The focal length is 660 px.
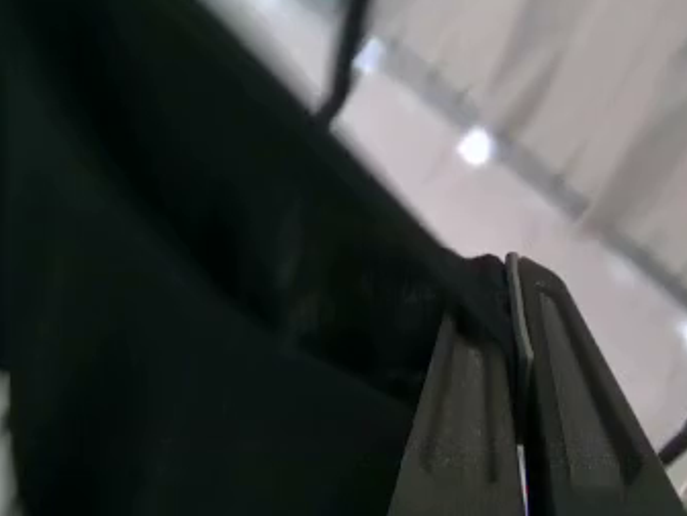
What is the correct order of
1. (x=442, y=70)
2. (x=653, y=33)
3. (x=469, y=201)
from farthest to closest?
1. (x=442, y=70)
2. (x=469, y=201)
3. (x=653, y=33)

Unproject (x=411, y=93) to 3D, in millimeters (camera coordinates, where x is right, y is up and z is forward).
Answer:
(207, 478, 1956)

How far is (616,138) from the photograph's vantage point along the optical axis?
1606 millimetres

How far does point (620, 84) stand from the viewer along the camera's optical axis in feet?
5.12

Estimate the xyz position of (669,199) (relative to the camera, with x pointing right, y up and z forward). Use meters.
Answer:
(0.811, 0.149, 1.557)

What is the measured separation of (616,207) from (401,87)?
2.371 feet

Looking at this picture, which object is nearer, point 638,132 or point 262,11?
point 638,132

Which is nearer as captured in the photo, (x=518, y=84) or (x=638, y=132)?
(x=638, y=132)

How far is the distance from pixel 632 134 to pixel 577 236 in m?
0.29

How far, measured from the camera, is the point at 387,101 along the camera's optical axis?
191.4 centimetres

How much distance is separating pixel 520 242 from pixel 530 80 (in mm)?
448

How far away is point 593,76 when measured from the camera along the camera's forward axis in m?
1.61

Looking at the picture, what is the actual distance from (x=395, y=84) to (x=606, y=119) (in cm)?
63.5

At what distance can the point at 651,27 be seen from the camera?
1455 millimetres

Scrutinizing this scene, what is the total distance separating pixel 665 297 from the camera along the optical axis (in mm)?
1591

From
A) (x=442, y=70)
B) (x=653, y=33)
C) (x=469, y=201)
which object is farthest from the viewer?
(x=442, y=70)

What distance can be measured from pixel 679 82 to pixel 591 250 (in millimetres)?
457

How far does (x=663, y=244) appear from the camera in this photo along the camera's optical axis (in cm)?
160.5

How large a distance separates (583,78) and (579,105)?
68mm

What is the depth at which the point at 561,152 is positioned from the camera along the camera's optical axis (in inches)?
68.87

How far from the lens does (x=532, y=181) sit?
1789 mm

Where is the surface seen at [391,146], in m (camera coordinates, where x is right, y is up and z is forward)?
(0.135, 0.295, 1.786)
